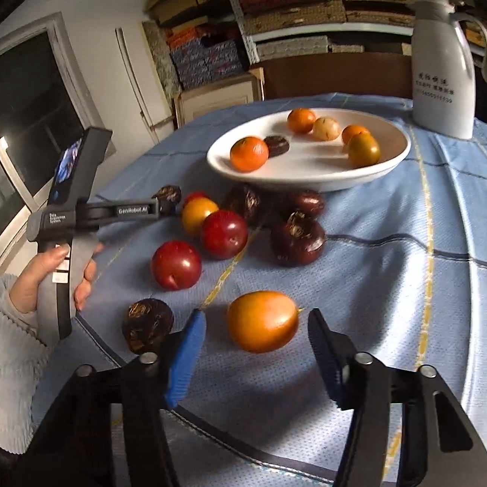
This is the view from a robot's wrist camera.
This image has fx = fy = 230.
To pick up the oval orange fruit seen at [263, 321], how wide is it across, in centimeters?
Approximately 3.8 cm.
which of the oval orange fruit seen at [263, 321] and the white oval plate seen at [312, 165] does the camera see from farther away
The white oval plate.
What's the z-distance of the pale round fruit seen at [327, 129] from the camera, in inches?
Approximately 10.7 in.
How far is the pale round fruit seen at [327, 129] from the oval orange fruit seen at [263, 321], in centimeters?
Approximately 27.7 cm.
